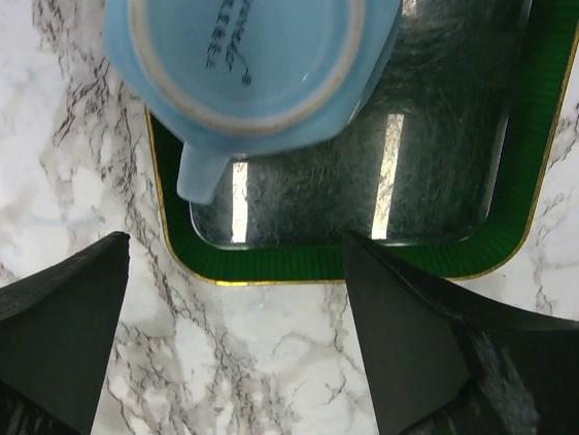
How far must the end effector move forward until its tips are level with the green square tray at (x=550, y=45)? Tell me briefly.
Estimated 7.7 cm.
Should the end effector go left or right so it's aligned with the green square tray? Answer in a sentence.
I'd say right.
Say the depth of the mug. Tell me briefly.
Roughly 8.3 cm from the viewpoint.
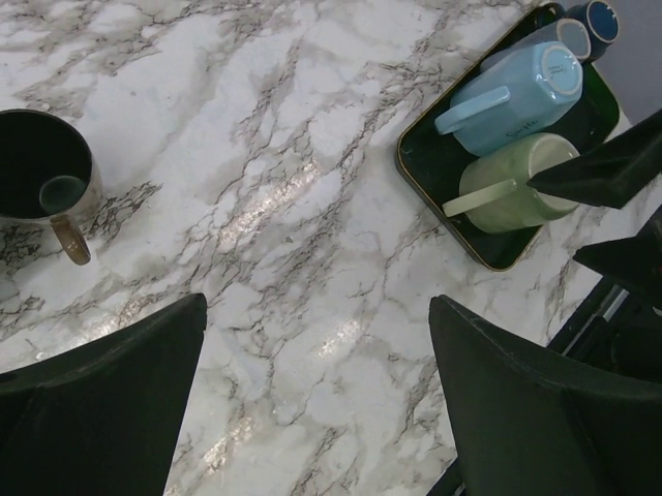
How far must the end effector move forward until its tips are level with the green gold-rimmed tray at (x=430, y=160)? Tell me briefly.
Estimated 26.9 cm.
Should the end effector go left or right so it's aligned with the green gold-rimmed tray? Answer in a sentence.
I'd say right.
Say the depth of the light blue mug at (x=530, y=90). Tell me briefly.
Roughly 35.4 cm from the viewpoint.
